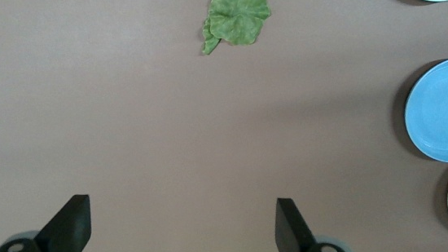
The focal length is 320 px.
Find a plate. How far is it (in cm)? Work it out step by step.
Position in the image: (433, 106)
Edge pixels: (433, 68), (433, 157)
Size in the image = 157 - 68 = 89 px
True size: about 16.1 cm
Depth = focal length * true size / size in the image = 320 * 16.1 / 89 = 57.9 cm
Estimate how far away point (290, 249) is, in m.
0.12
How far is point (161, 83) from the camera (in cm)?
58.5
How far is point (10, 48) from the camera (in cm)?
58.7
